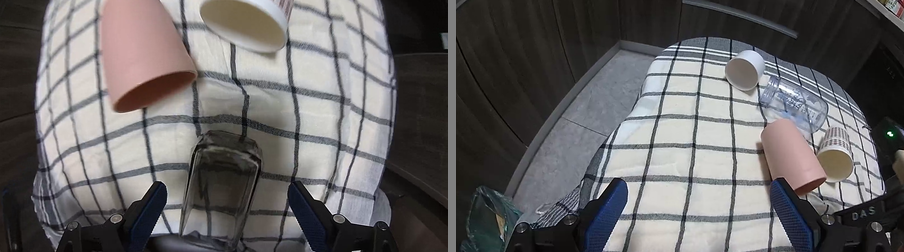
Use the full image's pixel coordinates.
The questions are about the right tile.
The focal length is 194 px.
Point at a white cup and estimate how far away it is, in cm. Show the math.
Pixel: (745, 69)
Edge pixels: (729, 60), (760, 78)
Span in pixels = sqrt((760 - 729)^2 + (78 - 60)^2) = 36 px
Actual span: about 6.6 cm
Depth = focal length * actual span / span in pixels = 194 * 6.6 / 36 = 35.6 cm
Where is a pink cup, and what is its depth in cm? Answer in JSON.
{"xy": [792, 156], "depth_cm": 22.9}
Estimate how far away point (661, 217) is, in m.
0.217
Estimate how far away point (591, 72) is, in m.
0.943
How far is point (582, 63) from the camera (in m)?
0.829
